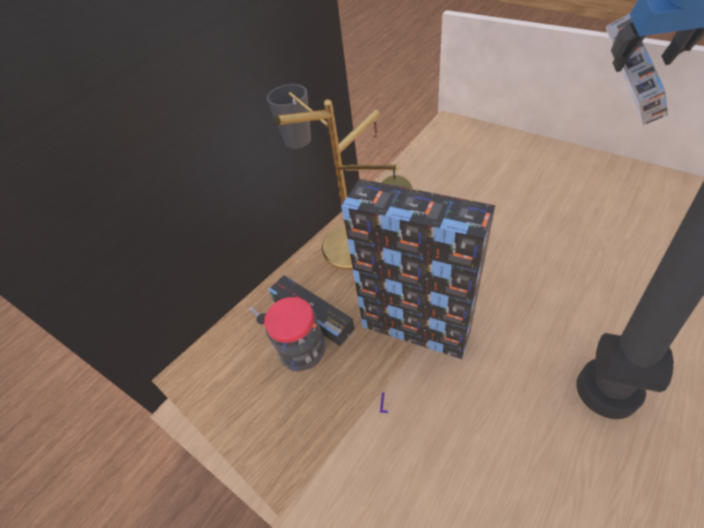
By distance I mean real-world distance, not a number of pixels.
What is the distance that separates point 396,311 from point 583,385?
0.306 metres

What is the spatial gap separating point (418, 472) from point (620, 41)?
0.760 m

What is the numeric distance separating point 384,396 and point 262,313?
292 millimetres

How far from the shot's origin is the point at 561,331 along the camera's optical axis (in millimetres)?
753

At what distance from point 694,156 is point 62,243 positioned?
4.396ft

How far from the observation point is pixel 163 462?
1.436m

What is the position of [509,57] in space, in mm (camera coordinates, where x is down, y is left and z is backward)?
(-494, -376, -1024)

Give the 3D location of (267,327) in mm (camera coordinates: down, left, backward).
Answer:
(102, 135, -687)

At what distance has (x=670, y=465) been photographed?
0.604m

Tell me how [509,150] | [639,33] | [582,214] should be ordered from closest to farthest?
[639,33], [582,214], [509,150]

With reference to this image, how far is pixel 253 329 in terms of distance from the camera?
2.715 ft

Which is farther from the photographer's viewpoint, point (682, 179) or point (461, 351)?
point (682, 179)

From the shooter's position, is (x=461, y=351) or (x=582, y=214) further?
(x=582, y=214)

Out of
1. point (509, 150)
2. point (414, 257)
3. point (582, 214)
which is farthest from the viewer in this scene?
point (509, 150)

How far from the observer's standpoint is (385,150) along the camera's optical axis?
7.871ft

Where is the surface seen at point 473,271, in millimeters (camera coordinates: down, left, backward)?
(10, -158, -556)

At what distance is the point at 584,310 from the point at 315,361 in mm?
493

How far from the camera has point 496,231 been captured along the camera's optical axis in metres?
0.919

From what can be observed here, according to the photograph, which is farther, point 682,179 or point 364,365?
point 682,179

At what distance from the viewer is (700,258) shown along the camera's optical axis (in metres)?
0.448

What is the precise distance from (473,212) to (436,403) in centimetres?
33.5

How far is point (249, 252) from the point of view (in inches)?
52.23

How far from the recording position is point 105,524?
1.334m
